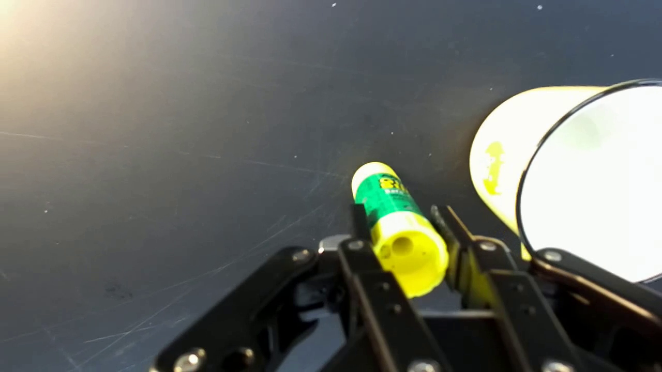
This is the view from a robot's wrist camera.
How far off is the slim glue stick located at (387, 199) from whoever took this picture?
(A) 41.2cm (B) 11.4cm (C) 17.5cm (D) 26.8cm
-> (C)
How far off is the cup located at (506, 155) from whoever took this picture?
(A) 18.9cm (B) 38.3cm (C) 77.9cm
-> (A)
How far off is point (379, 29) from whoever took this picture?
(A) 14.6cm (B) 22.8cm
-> (B)
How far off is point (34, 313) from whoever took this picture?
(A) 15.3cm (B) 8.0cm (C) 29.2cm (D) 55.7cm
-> (C)
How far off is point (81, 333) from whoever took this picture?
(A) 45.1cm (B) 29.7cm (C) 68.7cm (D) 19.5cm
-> (B)
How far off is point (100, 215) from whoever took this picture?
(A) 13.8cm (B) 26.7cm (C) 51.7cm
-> (B)
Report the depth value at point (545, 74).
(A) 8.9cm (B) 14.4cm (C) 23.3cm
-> (C)
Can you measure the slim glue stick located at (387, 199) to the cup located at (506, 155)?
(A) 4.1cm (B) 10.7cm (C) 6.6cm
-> (C)
